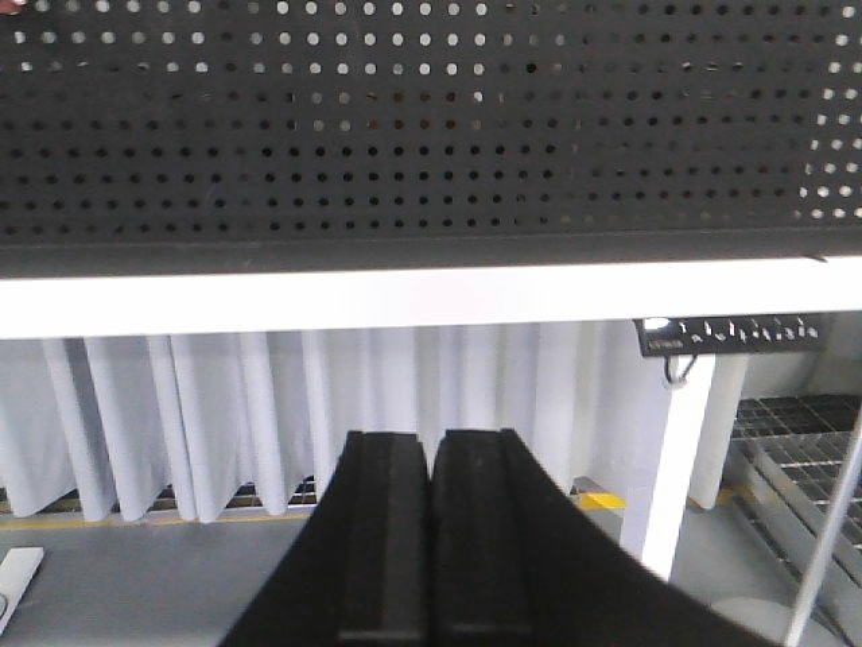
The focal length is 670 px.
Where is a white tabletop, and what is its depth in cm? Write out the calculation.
Pixel: (406, 293)
Edge pixels: (430, 270), (431, 325)
Apparent size = √((431 - 430)² + (325 - 270)²) = 55 px
Actual size ≈ 3.8 cm
Depth = focal length × actual size / apparent size = 670 × 3.8 / 55 = 46.3 cm
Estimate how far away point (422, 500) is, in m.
0.095
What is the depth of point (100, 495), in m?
1.349
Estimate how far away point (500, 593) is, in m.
0.074
